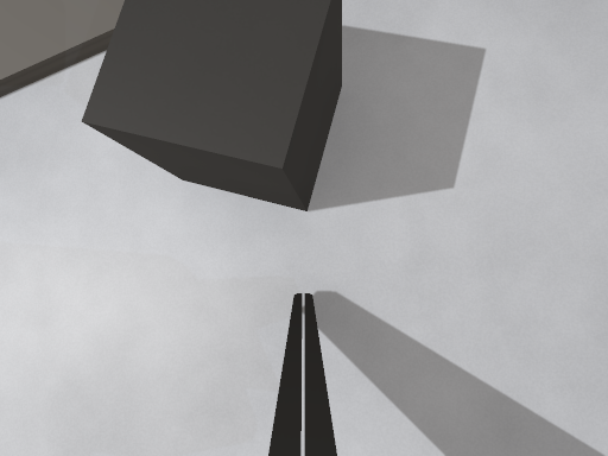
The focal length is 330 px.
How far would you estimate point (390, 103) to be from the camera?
0.13 m

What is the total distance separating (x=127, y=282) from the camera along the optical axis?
130 millimetres

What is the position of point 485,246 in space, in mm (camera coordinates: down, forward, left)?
(6, 116, -64)

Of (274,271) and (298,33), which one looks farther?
(274,271)

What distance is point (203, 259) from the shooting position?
5.03 inches

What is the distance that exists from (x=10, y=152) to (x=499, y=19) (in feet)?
0.69

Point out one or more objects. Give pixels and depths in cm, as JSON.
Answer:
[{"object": "block", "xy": [225, 92], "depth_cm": 7.8}]

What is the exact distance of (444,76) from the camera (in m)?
0.13

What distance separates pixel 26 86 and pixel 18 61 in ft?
0.04

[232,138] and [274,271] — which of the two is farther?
[274,271]

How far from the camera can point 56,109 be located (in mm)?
145

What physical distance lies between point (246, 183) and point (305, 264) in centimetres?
3.9

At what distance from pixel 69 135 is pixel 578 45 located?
20.5cm

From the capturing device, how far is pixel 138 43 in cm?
8.3

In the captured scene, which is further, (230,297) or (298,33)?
(230,297)

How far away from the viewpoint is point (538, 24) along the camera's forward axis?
0.410 feet

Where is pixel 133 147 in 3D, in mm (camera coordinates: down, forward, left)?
(-23, 96, 49)

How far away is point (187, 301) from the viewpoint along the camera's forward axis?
0.13 m
